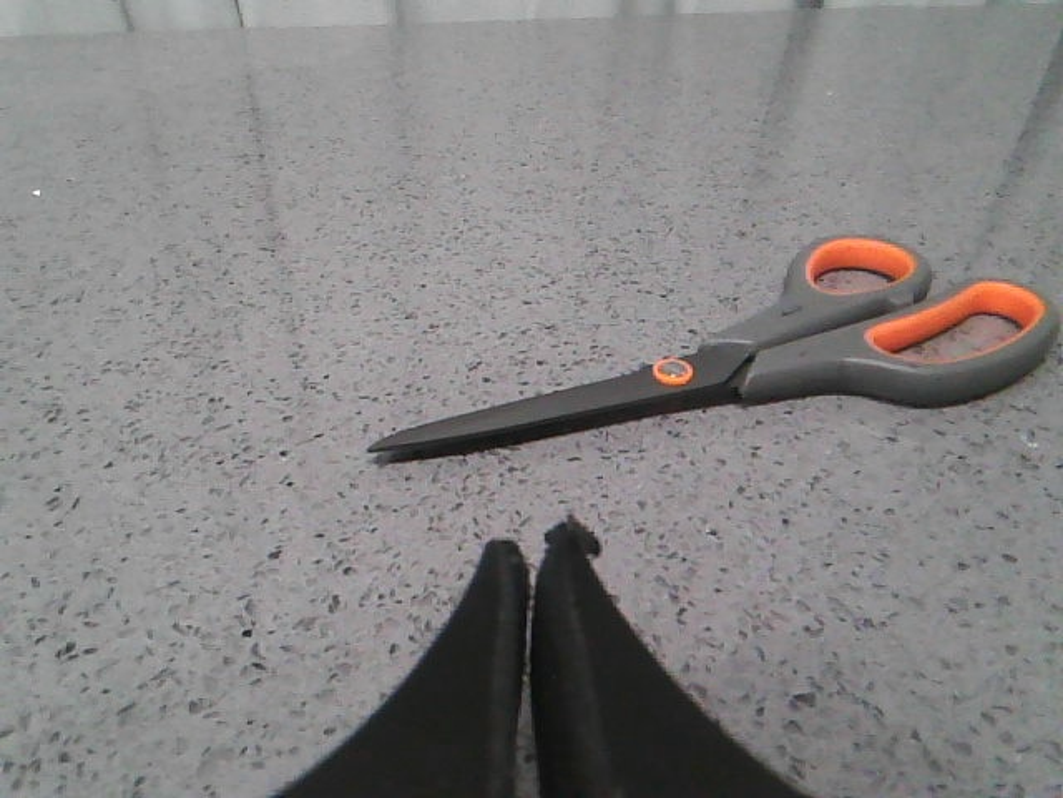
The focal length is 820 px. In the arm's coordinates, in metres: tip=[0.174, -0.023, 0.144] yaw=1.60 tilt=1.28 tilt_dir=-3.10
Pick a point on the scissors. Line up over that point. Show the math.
Scissors: at (824, 339)
Where the gripper would land: (530, 755)
Offset right in the image ≈ 0.082 m
Offset up in the image ≈ 0.115 m
Image right, in the arm's axes = (cos(yaw), sin(yaw)) = (cos(1.60), sin(1.60)) = (-0.029, 1.000)
Image up, in the arm's axes = (-sin(yaw), cos(yaw)) = (-1.000, -0.029)
Move = offset right · image right + offset up · image up = 0.082 · (-0.029, 1.000) + 0.115 · (-1.000, -0.029) = (-0.117, 0.079) m
Goal = tip + move = (0.174, -0.023) + (-0.117, 0.079) = (0.057, 0.056) m
Length of the move = √((-0.117)² + 0.079²) = 0.141 m
Lined up already (within 0.02 m)? 0.141 ≥ 0.02, so no
